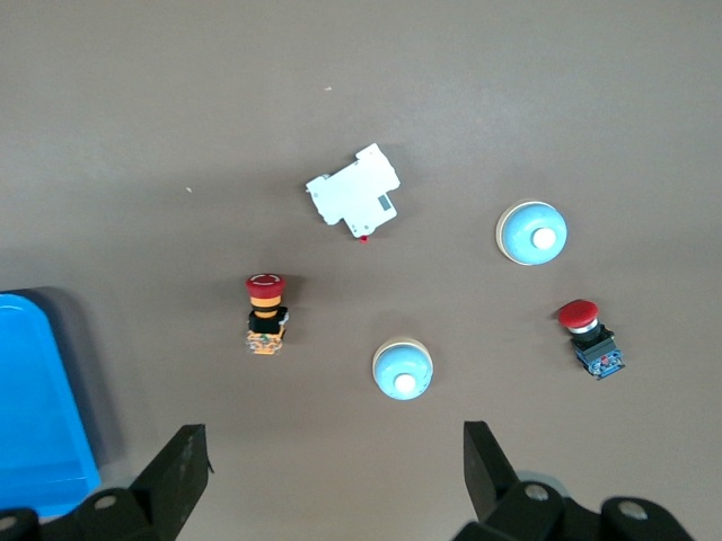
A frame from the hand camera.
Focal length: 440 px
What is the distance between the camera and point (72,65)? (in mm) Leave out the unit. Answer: 399
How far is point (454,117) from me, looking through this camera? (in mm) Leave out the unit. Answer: 409
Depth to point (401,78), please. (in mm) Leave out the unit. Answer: 400
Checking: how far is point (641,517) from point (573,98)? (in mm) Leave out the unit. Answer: 402
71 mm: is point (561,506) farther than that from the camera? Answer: Yes.
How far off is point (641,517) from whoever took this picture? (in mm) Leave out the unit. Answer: 92
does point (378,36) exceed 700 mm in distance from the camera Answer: No.
